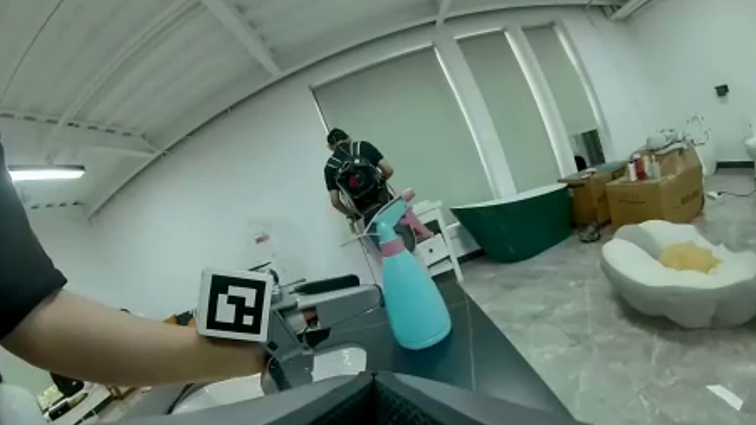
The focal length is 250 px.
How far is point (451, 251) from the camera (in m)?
2.386
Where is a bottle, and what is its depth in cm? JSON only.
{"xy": [414, 293], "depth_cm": 32.8}
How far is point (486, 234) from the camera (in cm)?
240.0
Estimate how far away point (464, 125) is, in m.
2.754
